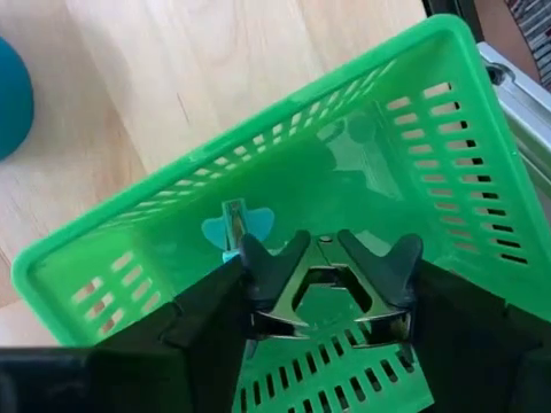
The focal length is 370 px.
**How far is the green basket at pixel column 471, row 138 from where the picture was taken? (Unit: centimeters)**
~12.5 centimeters

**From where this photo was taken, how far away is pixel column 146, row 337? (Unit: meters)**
~0.061 meters

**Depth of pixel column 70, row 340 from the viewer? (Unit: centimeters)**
~11.5 centimeters

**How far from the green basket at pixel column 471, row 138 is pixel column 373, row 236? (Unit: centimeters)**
~6.6 centimeters

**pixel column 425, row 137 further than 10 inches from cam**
no

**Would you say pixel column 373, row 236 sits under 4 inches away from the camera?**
no

